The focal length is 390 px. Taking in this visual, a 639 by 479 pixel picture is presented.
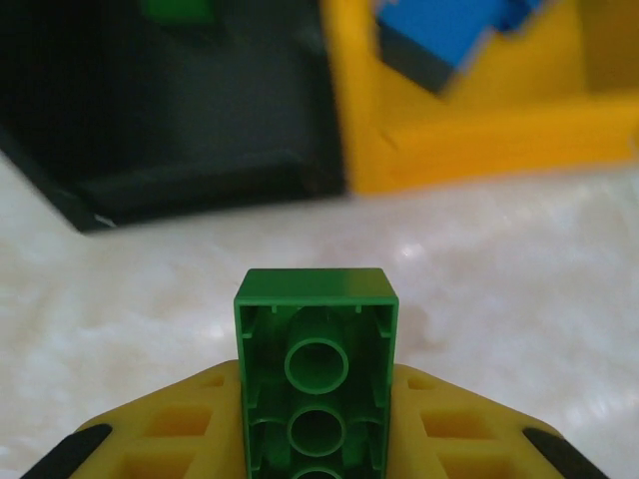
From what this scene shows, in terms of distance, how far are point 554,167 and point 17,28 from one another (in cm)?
20.5

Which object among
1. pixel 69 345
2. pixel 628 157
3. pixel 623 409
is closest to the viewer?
pixel 628 157

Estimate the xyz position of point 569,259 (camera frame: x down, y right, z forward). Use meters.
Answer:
(0.008, 0.118, 0.178)

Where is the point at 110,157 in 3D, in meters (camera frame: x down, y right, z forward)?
(-0.040, -0.095, 0.184)

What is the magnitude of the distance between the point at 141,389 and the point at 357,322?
16.3 centimetres

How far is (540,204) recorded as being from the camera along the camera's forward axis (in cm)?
18.0

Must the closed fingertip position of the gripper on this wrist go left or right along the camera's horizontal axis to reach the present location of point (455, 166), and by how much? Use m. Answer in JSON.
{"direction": "right", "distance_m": 0.053}

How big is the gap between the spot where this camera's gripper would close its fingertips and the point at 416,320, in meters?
0.104

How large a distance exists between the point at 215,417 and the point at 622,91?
185mm

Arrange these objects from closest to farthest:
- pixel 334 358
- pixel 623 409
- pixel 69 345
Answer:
pixel 334 358, pixel 623 409, pixel 69 345

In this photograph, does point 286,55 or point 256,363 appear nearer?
point 256,363

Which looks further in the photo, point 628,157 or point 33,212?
point 33,212

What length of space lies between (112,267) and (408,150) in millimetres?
158

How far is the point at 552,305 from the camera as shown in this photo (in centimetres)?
17.9

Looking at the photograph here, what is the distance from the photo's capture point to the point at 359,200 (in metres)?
0.189

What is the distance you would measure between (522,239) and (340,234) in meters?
0.084

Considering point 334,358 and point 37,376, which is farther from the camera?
point 37,376

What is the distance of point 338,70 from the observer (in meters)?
0.116

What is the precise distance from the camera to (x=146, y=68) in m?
0.195

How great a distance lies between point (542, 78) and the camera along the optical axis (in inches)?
6.94

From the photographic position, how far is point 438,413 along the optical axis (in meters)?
0.071

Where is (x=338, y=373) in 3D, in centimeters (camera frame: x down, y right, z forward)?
(2.6, 0.5, 7.7)

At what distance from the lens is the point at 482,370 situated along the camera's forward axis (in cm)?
18.3

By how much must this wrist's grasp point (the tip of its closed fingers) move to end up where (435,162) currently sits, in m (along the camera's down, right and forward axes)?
(-0.065, 0.045, 0.054)

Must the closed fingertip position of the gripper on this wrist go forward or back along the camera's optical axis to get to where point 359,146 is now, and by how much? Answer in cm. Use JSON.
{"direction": "forward", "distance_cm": 4.3}

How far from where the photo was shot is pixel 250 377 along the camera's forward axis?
8.0 cm

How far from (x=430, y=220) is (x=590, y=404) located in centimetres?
11.1
